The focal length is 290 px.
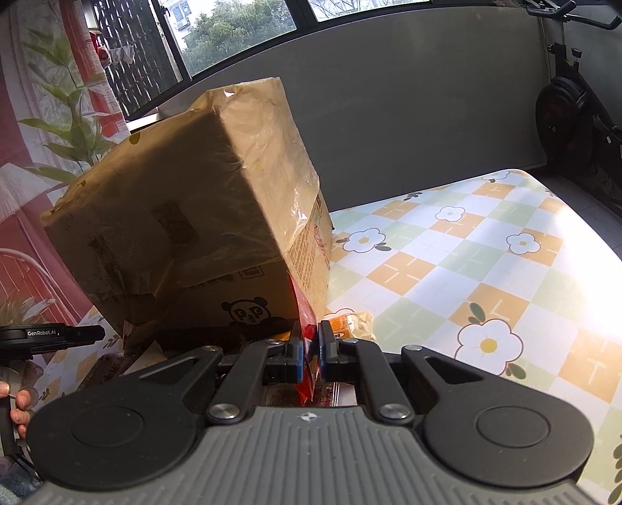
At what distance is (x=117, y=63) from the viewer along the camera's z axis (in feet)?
3.65

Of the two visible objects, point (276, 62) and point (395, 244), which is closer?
point (395, 244)

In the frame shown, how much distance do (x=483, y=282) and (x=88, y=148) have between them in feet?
3.07

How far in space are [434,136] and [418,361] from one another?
1.55m

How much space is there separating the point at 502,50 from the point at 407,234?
153.9 cm

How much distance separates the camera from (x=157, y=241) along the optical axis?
8.56 inches

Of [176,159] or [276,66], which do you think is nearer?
[176,159]

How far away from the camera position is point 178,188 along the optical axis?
0.19 meters

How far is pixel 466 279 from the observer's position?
0.832 ft

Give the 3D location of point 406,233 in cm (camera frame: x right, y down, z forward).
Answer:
(12.3, -3.0, 35.4)

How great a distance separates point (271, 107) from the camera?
0.24 m

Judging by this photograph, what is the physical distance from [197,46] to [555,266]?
1.80 m

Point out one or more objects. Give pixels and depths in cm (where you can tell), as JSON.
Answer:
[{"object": "orange snack pack", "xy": [350, 323], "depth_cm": 22.8}, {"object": "thin red sachet", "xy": [307, 323]}, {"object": "exercise bike", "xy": [572, 109]}, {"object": "box", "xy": [194, 218], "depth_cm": 19.9}]

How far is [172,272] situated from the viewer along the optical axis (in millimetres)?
212

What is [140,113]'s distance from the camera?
1.42 meters

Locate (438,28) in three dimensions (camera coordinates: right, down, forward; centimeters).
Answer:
(64.3, -113.5, 99.9)

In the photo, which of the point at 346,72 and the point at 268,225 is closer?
the point at 268,225

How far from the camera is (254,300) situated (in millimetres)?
241
